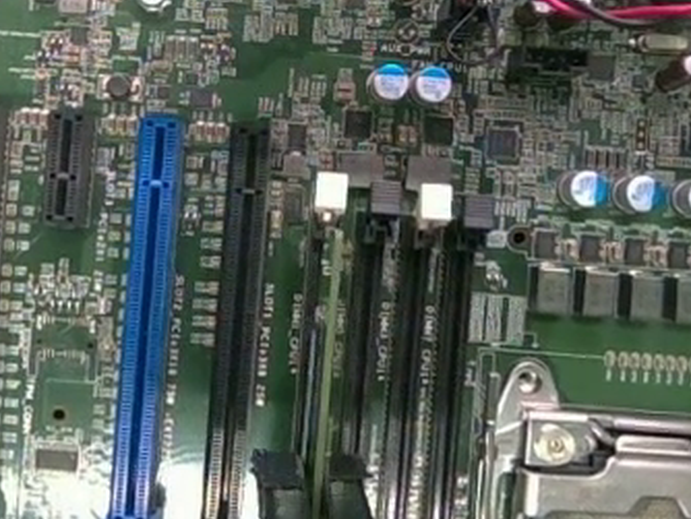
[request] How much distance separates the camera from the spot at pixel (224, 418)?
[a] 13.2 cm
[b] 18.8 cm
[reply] b
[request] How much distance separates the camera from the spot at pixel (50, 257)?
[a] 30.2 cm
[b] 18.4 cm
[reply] b
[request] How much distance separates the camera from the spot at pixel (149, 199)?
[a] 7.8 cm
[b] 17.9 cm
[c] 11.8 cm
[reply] b
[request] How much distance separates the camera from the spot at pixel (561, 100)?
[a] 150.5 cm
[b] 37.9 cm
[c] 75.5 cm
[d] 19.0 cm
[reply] d
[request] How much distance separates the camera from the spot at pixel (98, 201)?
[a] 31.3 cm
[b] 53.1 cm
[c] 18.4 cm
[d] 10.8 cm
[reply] c
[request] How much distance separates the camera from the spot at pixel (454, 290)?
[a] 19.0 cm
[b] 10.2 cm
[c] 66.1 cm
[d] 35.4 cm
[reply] a
